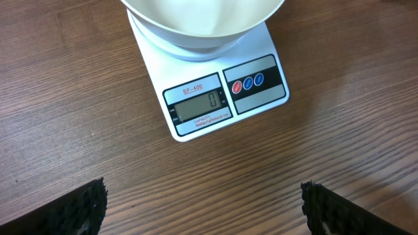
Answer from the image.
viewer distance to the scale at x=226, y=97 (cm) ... 24.6
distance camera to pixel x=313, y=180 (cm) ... 27.4
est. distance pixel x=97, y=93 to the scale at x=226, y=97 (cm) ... 15.0
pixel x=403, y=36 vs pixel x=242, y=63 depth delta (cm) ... 6.3
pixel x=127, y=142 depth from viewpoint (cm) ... 24.5
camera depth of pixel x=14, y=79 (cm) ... 23.3
